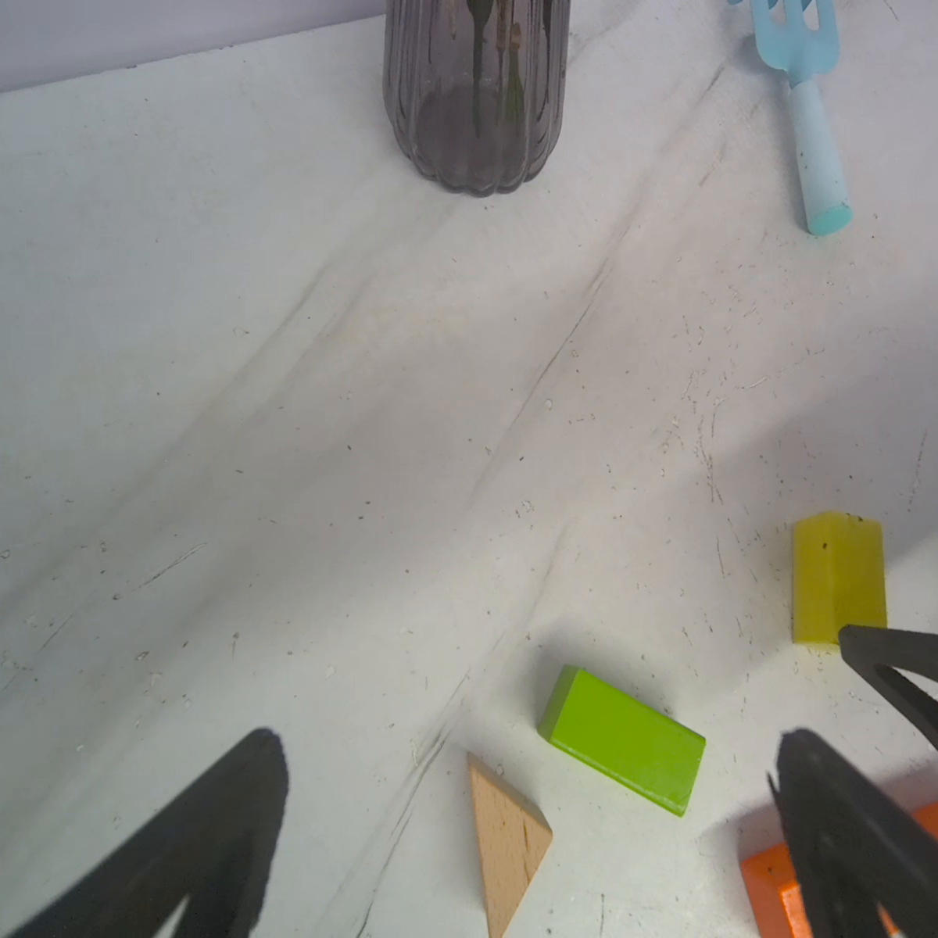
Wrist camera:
Do we move right or left to line up with the tan triangle? Reply in plain English.
Answer:
Left!
How far is the tan triangle from the tool's pointing line, up or down, in the wrist camera image? Reply in plain English.
Answer:
Should be 11.7 centimetres down.
How far forward is the tan triangle, measured from the fingertips along where the gripper points? Reply in plain English.
Answer:
The tan triangle: 5.4 centimetres.
